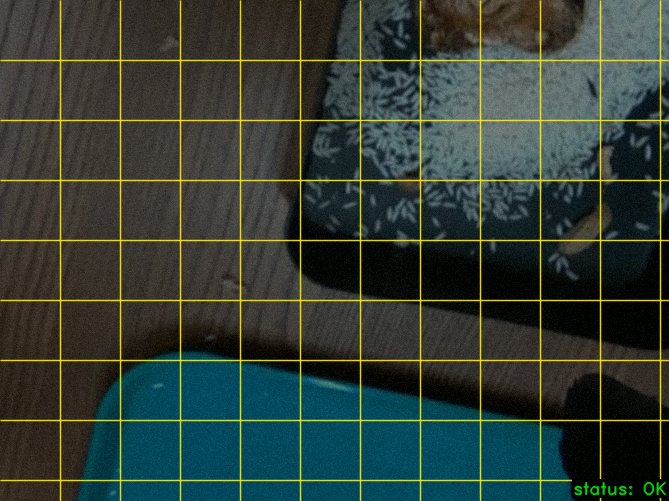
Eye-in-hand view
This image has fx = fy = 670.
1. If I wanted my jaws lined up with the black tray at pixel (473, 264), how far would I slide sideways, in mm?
Something like 105 millimetres right.
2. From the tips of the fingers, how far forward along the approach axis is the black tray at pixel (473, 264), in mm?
The black tray at pixel (473, 264) is 188 millimetres ahead.
